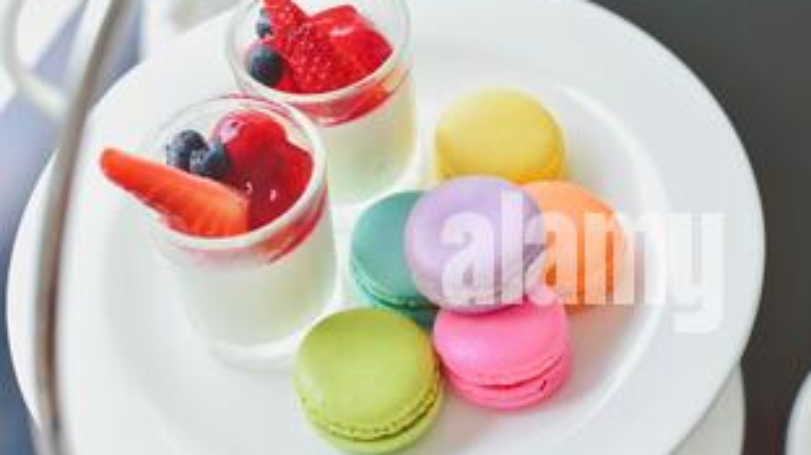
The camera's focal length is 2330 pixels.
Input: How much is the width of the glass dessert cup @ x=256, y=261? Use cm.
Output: 5.0 centimeters.
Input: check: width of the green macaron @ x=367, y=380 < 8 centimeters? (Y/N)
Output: Y.
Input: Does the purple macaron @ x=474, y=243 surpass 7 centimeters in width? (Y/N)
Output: N.
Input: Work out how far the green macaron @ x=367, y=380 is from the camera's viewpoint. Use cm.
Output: 67.0 centimeters.
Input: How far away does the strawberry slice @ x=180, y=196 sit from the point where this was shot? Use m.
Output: 0.660 meters.
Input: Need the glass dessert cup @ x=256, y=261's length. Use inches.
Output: 3.1 inches.
